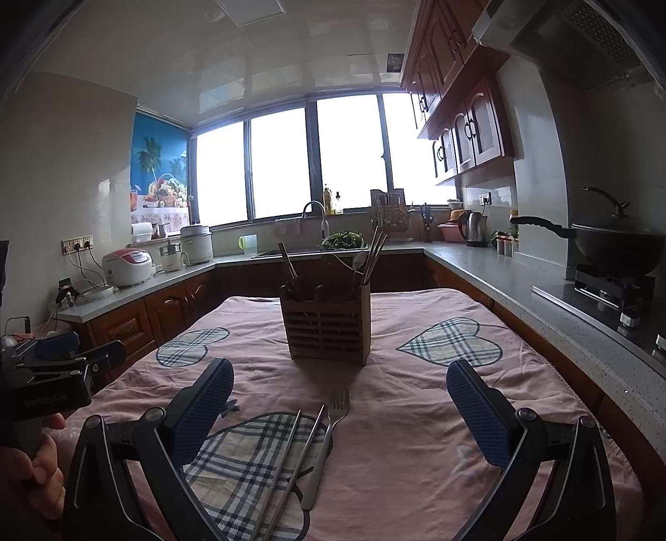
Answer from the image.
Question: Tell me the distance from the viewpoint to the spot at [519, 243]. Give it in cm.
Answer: It's about 89.6 centimeters away.

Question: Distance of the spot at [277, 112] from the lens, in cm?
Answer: I'd say 205.6 centimeters.

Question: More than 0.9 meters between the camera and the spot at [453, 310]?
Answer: No

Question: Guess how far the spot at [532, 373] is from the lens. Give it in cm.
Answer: That's 29.8 centimeters.

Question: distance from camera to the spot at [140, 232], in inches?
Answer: Its depth is about 59.0 inches.

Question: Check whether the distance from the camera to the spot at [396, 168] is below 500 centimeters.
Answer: Yes

